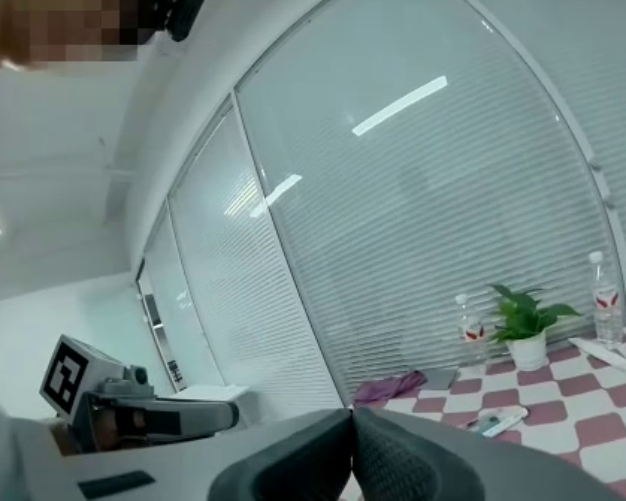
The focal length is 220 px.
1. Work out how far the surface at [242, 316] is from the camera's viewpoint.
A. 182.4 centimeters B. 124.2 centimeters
B. 124.2 centimeters
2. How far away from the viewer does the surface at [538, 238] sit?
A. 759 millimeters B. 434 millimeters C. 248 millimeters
B. 434 millimeters
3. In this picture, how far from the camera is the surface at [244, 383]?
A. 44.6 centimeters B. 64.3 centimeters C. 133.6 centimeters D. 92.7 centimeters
C. 133.6 centimeters
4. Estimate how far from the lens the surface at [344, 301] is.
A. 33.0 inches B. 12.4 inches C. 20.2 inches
A. 33.0 inches
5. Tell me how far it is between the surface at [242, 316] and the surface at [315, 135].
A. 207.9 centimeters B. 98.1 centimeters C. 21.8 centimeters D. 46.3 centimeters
B. 98.1 centimeters
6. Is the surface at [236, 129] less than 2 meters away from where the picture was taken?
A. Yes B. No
A. Yes
